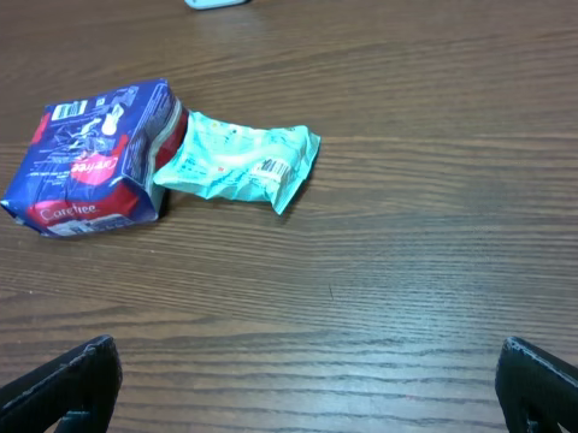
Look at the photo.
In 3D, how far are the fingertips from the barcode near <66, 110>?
Approximately 35.6 centimeters.
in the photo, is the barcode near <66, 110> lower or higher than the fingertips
Higher.
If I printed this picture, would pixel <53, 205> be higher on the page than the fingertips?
Yes.
